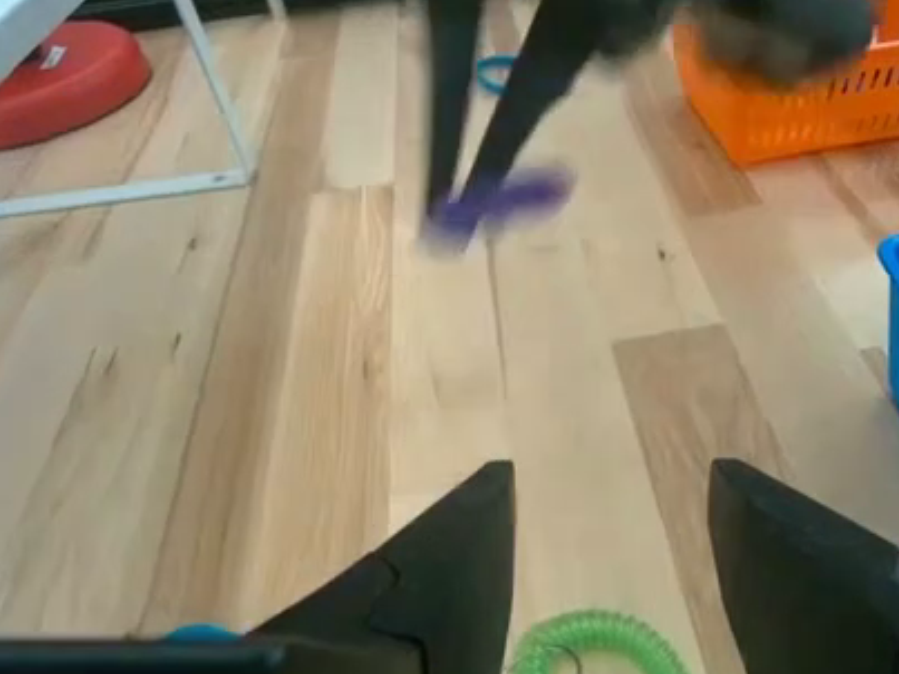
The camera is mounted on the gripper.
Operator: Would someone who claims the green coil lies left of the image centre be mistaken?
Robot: yes
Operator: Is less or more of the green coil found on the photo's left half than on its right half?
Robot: less
